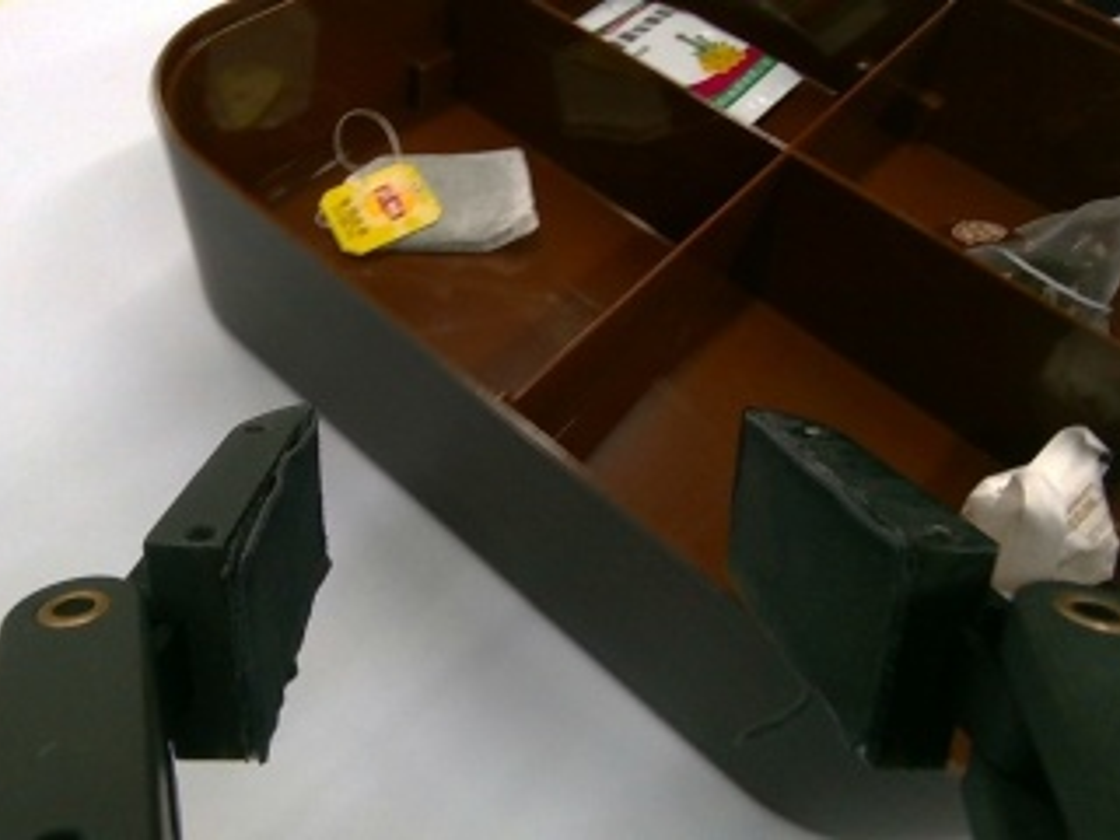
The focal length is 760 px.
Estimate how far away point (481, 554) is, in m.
0.183
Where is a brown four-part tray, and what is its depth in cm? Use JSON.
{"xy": [743, 274], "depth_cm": 23.5}
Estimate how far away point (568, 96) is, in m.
0.241
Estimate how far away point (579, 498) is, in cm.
13.3
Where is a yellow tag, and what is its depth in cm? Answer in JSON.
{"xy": [383, 204], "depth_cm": 23.2}
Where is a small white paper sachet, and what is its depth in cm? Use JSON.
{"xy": [1037, 505], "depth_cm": 16.1}
